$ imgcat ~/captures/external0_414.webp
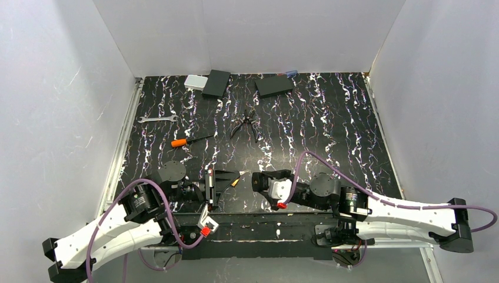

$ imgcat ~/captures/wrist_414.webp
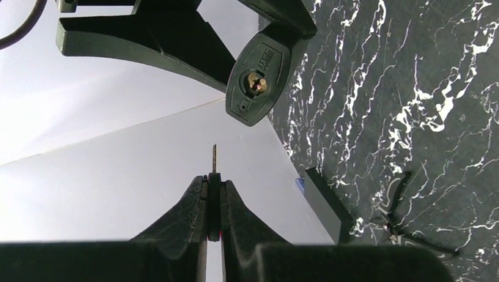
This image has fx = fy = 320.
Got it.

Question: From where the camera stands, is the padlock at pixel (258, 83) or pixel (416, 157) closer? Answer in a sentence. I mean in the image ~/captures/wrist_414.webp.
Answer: The padlock at pixel (258, 83) sits closer.

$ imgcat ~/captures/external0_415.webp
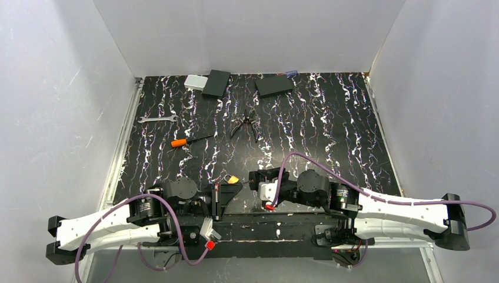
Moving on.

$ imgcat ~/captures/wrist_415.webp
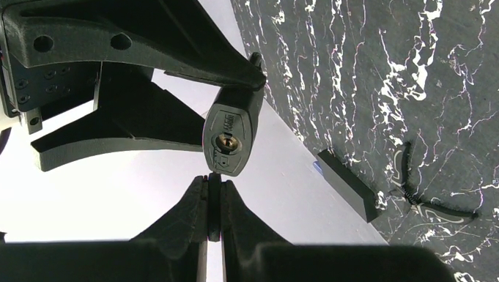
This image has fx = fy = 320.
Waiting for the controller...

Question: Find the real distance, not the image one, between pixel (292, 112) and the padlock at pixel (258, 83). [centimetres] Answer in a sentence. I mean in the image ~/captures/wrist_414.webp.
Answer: They're about 63.4cm apart.

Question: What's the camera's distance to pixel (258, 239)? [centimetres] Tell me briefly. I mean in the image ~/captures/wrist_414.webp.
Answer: About 7.8cm from the camera.

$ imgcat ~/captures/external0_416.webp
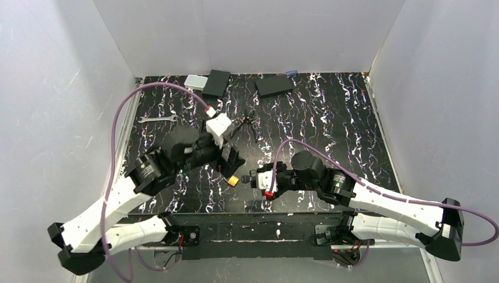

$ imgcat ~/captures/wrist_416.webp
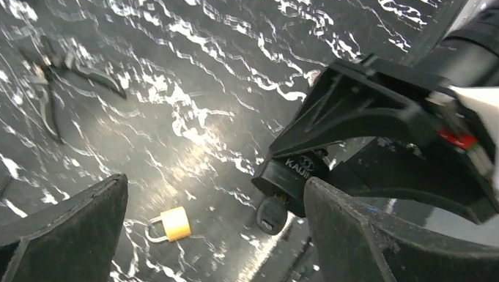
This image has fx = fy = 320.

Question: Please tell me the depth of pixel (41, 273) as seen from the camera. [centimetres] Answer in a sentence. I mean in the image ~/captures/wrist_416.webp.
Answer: The camera is 7.2cm from pixel (41, 273).

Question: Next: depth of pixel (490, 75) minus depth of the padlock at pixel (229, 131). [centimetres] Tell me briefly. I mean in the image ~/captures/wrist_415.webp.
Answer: Around 10.1cm deeper.

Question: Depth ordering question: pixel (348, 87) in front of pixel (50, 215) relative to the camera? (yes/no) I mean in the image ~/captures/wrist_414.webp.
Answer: Yes

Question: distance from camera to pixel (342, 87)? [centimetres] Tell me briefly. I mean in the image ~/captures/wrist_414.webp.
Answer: About 54.5cm.

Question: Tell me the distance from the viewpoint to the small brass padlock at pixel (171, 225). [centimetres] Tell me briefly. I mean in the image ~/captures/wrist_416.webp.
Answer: Around 39.7cm.

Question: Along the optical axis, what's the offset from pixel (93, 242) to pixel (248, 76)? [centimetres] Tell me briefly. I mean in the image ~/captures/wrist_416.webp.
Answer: 38.9cm more distance.

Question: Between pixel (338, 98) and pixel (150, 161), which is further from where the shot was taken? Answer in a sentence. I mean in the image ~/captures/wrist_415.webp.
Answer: Pixel (150, 161) is the farther one.

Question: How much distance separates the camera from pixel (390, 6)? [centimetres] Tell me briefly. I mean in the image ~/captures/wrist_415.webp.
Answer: Looks like 32.7cm.

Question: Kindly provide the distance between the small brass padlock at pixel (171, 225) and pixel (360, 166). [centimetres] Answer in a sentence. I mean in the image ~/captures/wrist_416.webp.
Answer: My estimate is 25.0cm.

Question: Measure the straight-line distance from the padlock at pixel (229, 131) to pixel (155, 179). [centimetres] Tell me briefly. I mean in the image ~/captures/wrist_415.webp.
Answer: Roughly 84.3cm.

